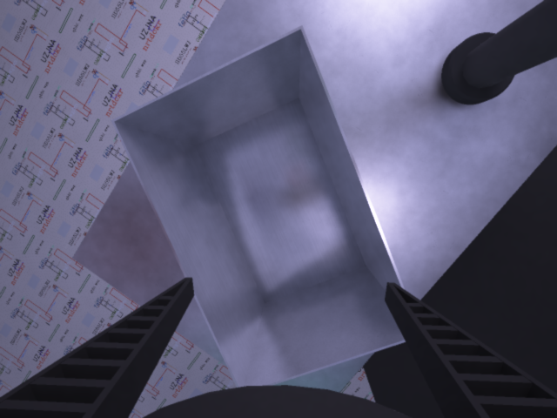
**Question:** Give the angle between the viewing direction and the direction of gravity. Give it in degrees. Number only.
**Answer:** 8

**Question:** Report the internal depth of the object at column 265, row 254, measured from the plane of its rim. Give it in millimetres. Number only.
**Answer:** 181

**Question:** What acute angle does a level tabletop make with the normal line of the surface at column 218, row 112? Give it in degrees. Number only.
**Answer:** 0

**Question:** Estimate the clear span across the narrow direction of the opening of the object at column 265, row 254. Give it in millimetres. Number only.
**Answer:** 181

